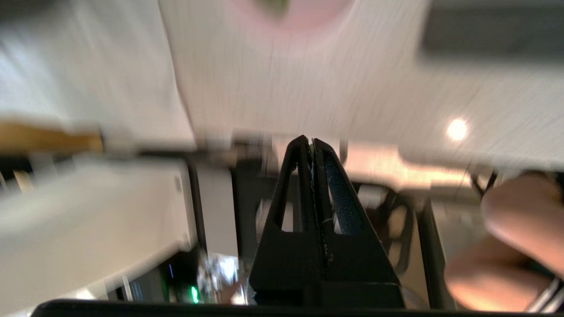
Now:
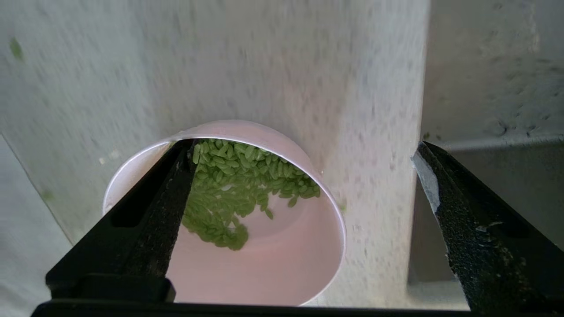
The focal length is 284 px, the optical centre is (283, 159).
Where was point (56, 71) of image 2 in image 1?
out of view
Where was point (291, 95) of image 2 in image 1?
out of view
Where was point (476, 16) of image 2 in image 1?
out of view
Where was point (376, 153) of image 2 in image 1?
out of view
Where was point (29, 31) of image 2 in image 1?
out of view
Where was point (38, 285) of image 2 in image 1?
[117, 4]
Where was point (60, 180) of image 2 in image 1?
out of view
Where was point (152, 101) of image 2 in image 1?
out of view
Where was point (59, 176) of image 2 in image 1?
out of view
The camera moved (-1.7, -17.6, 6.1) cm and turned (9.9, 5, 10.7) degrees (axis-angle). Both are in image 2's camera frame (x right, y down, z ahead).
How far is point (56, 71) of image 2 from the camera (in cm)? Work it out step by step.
Same point in image 1: out of view, so can't triangulate
Estimated depth ≈ 14.9 cm
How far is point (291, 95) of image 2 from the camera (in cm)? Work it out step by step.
Same point in image 1: out of view, so can't triangulate
Estimated depth ≈ 15.5 cm
